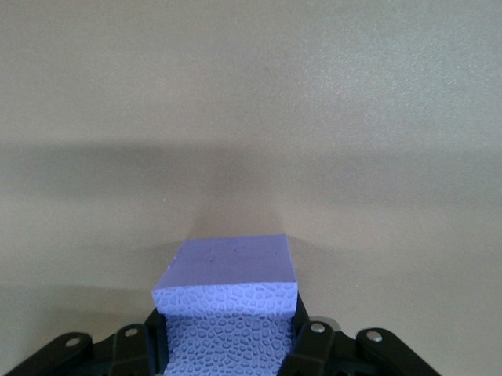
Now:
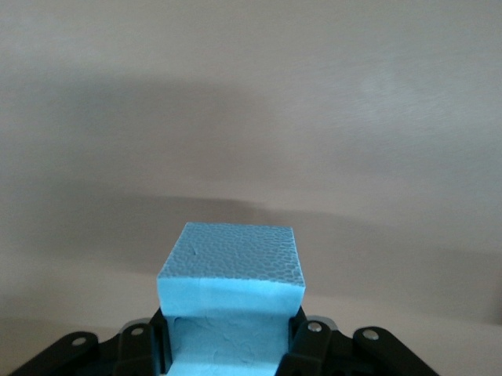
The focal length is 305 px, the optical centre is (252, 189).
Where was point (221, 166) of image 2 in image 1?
out of view
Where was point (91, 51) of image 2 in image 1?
out of view
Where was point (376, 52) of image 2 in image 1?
out of view
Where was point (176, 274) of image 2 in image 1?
moved
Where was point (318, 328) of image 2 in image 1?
on the gripper
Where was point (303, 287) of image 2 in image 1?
moved
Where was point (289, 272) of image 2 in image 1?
moved
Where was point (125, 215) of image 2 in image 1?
out of view
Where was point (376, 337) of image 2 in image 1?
on the gripper
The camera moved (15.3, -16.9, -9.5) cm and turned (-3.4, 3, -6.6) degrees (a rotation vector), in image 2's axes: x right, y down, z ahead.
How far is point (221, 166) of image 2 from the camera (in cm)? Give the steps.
Same point in image 1: out of view, so can't triangulate
Depth ≈ 21.6 cm
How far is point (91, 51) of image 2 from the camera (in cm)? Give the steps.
Same point in image 1: out of view, so can't triangulate
Depth ≈ 19.6 cm
